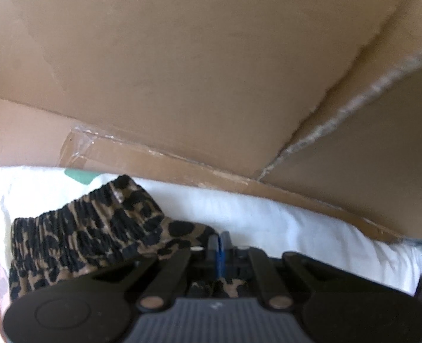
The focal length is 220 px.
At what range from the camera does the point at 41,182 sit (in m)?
0.179

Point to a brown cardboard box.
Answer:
(189, 66)

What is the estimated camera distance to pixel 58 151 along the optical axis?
0.205 meters

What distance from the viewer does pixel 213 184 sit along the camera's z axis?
192 mm

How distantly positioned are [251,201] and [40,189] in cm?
21.2

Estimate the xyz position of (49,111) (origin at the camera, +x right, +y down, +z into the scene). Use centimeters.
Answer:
(-20.8, -7.8, 21.6)

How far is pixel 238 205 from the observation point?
0.177m

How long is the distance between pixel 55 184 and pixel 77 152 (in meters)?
0.042

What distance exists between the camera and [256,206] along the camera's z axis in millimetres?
177

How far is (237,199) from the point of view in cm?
17.9

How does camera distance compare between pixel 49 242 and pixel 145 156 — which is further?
pixel 145 156

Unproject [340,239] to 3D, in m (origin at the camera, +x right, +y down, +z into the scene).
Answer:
(0.114, 0.060, 0.164)

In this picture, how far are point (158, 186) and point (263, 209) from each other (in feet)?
0.292

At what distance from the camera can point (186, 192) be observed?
0.591ft

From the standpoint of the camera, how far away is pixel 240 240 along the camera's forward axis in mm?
167

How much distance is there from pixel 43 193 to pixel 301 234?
24.8cm
